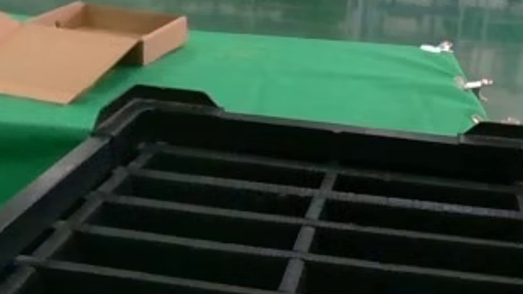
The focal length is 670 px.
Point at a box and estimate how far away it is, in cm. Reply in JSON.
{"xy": [170, 27], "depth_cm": 126.8}
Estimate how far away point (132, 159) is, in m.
0.482
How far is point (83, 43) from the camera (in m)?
1.163
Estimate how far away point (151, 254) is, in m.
0.383
